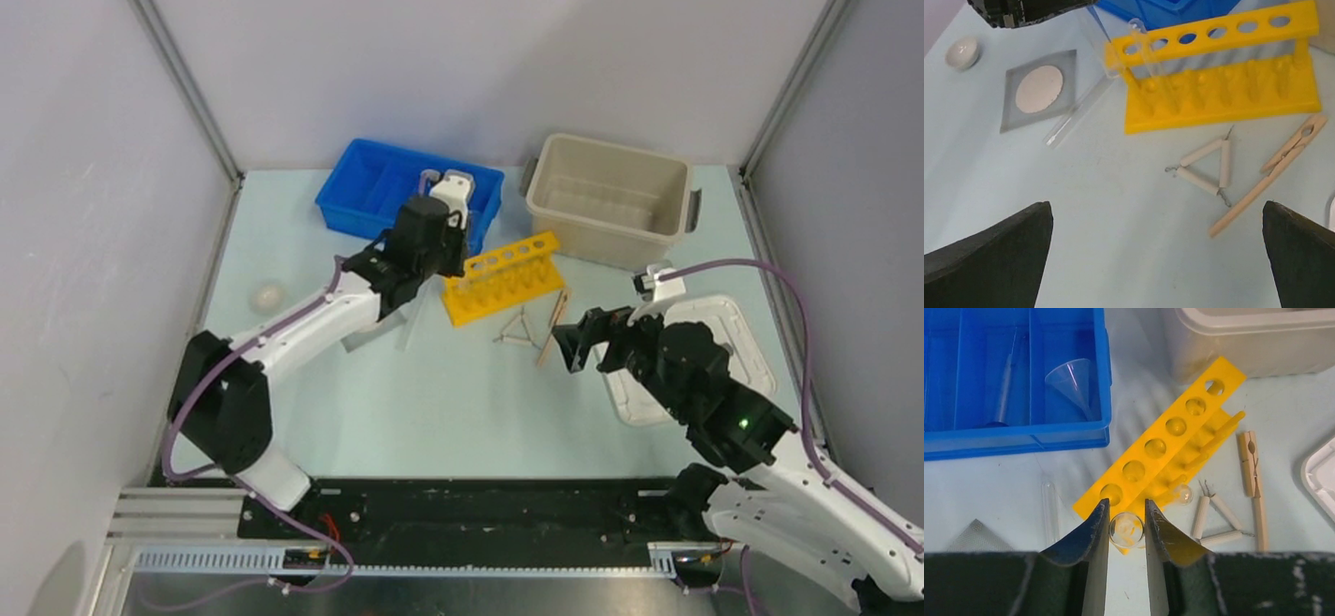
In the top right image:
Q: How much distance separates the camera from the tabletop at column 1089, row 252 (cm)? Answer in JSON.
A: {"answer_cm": 42}
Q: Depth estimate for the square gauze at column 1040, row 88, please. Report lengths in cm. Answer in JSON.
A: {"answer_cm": 57}
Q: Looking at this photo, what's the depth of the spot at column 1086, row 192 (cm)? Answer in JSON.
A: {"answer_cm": 46}
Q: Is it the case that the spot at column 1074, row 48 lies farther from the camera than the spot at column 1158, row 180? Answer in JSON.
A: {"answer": true}
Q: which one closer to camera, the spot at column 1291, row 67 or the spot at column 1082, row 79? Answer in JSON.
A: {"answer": "spot at column 1291, row 67"}
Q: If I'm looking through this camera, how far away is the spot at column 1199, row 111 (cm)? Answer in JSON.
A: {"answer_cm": 44}
